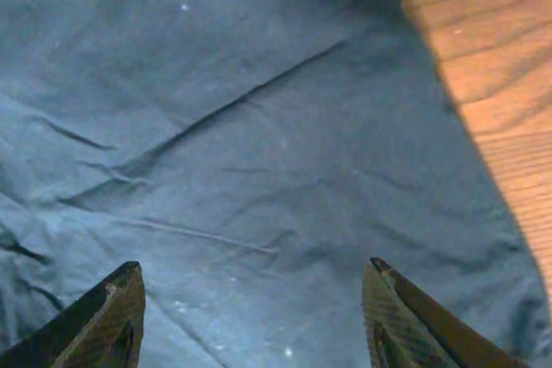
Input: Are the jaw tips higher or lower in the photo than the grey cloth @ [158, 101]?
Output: The jaw tips are lower in the photo.
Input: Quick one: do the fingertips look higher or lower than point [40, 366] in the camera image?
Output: In the camera image, the fingertips appear higher than point [40, 366].
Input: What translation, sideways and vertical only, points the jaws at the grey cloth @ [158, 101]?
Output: 5.2 cm to the left and 0.3 cm up in the tool frame.
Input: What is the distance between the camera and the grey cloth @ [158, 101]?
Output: Estimated at 22.2 cm.
